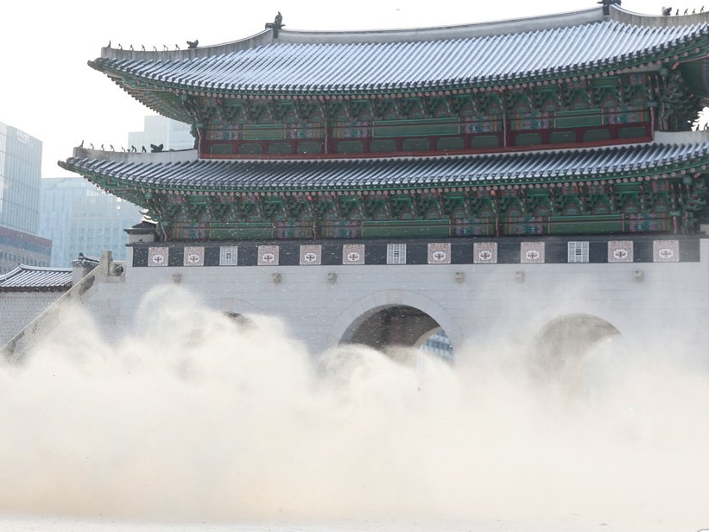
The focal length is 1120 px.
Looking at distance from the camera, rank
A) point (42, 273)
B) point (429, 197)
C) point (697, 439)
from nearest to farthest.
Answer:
1. point (697, 439)
2. point (429, 197)
3. point (42, 273)

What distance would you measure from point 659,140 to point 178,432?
18.5 m

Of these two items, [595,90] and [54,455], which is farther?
[595,90]

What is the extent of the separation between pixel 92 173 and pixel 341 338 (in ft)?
27.4

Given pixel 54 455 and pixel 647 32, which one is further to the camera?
pixel 647 32

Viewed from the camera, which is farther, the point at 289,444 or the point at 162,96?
the point at 162,96

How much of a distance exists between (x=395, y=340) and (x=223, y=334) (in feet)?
37.3

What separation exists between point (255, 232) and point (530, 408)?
29.2 feet

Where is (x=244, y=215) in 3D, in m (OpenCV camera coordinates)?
(-2.99, -1.38, 30.58)

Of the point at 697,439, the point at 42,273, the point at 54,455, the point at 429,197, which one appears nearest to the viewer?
the point at 54,455

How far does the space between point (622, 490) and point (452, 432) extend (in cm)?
702

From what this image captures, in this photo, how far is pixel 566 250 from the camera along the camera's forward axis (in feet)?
90.7

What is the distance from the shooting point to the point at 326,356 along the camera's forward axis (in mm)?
28730

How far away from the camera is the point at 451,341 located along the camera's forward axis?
29202 mm

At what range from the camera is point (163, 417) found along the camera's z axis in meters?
12.8

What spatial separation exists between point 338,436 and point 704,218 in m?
16.4

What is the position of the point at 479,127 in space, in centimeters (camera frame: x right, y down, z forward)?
(331, -366, 2979)

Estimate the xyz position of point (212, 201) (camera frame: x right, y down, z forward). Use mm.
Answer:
(-3846, -1746, 30410)

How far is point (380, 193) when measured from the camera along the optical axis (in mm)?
28919

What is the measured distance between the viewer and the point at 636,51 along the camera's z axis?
26.8 m

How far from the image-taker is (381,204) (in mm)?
29542

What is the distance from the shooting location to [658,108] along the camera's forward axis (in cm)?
2807

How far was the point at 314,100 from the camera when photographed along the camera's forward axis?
1194 inches
